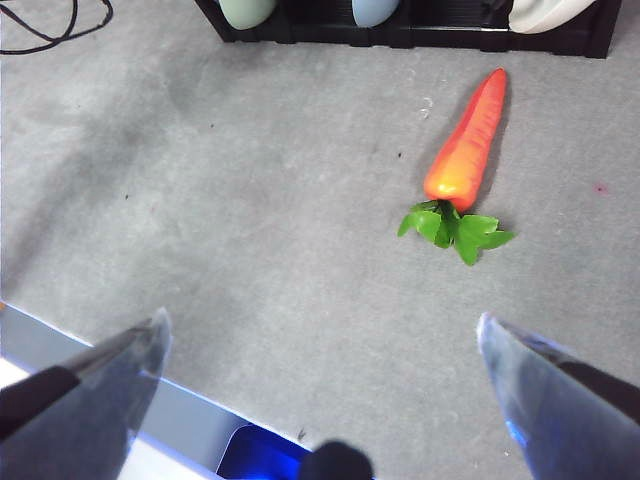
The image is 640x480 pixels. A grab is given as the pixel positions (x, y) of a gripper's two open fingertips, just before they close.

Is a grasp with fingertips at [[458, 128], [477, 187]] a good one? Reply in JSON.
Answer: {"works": false, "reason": "too_narrow"}

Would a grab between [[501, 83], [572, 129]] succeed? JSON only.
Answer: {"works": false, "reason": "finger_hits_object"}

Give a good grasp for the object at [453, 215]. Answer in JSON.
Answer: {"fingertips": [[435, 147], [502, 167]]}

